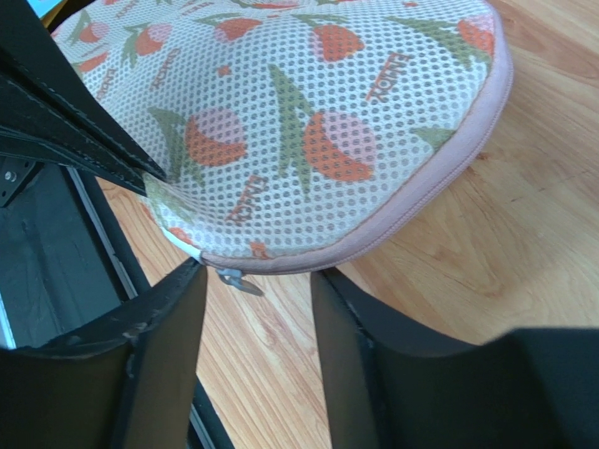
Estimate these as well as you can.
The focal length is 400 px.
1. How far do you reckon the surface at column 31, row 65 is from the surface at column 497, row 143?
201 millimeters
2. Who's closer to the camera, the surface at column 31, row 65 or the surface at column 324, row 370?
the surface at column 31, row 65
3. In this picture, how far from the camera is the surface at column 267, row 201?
132 millimeters
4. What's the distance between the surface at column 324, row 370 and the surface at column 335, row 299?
29 millimeters
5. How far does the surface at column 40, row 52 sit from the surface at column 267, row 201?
75 millimeters
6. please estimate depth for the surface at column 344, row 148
132 millimeters
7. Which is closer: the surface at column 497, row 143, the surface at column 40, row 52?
the surface at column 40, row 52
